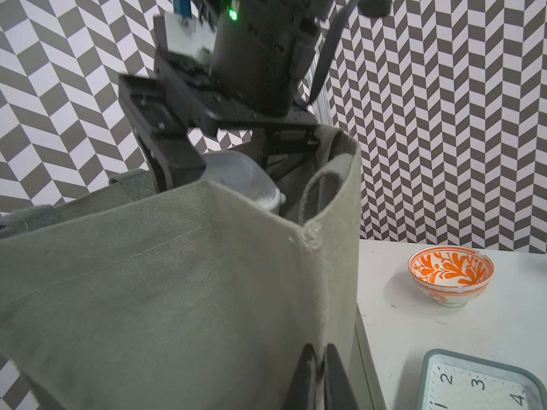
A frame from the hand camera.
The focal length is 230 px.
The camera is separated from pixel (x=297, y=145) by 7.5 inches.
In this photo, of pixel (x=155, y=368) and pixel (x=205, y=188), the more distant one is pixel (x=155, y=368).
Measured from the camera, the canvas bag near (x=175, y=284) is 5.3 inches away.
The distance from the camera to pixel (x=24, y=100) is 12.1 inches.
